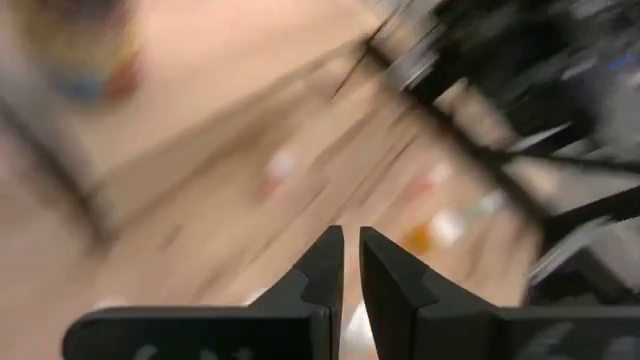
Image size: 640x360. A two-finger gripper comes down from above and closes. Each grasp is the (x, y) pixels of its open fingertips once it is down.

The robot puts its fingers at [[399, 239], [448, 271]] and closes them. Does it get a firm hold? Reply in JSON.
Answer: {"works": false, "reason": "slips"}

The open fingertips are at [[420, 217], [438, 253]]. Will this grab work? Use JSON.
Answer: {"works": true}

